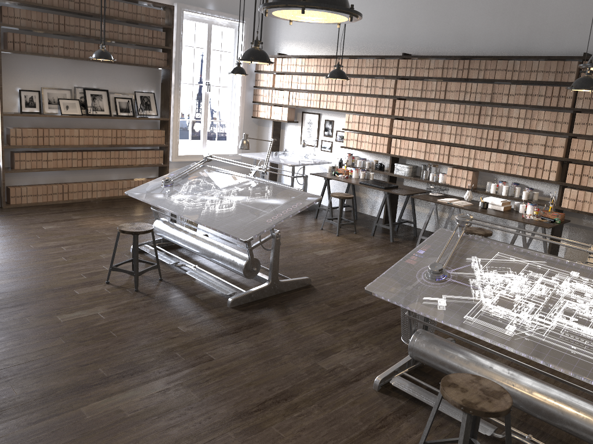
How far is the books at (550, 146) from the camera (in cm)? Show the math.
Endpoints: (553, 137), (549, 155)
True size ≈ 21.7 cm
Apparent size = √((553 − 549)² + (155 − 137)²) = 18 px
Focal length ≈ 510 px
Distance = focal length × true size / apparent size = 510 × 21.7 / 18 = 614.8 cm
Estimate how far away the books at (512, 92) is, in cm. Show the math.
Endpoints: (513, 84), (510, 103)
True size ≈ 23.1 cm
Apparent size = √((513 − 510)² + (103 − 84)²) = 19 px
Distance = focal length × true size / apparent size = 510 × 23.1 / 19 = 620.1 cm
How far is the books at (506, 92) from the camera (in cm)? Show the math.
Endpoints: (507, 84), (504, 103)
True size ≈ 22.9 cm
Apparent size = √((507 − 504)² + (103 − 84)²) = 19 px
Distance = focal length × true size / apparent size = 510 × 22.9 / 19 = 614.7 cm
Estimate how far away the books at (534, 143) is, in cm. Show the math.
Endpoints: (535, 135), (532, 153)
True size ≈ 21.9 cm
Apparent size = √((535 − 532)² + (153 − 135)²) = 18 px
Distance = focal length × true size / apparent size = 510 × 21.9 / 18 = 620.5 cm
